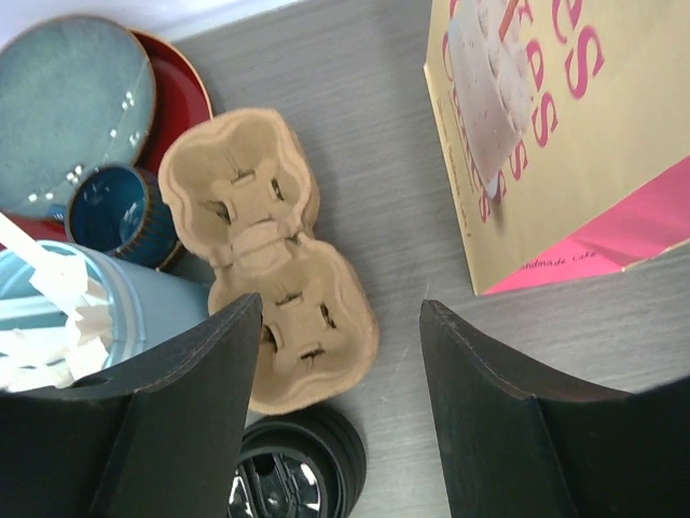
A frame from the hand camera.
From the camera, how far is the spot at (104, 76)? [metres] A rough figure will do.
Its depth is about 0.42 metres.
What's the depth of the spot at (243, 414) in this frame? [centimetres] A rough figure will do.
I'd estimate 12 centimetres.
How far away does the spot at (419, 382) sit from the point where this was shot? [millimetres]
About 318 millimetres from the camera.
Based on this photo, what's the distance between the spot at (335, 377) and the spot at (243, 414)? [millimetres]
I'd say 145 millimetres.
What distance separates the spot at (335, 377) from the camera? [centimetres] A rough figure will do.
That's 26 centimetres.
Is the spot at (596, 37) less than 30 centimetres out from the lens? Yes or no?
Yes
